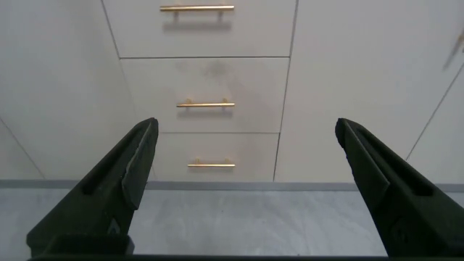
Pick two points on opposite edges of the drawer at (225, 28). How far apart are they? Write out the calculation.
True span ≈ 38.0 cm
Edges: (112, 28), (291, 28)
Span in pixels = 291 - 112 = 179 px
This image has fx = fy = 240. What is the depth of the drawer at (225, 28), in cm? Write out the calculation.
Distance from the camera = focal length · true span / span in pixels = 240 · 38.0 / 179 = 50.9 cm
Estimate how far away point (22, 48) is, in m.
0.539
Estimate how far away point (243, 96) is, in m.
0.597
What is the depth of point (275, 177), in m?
0.782
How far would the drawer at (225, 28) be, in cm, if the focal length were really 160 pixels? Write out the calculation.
Distance from the camera = focal length · true span / span in pixels = 160 · 38.0 / 179 = 34.0 cm
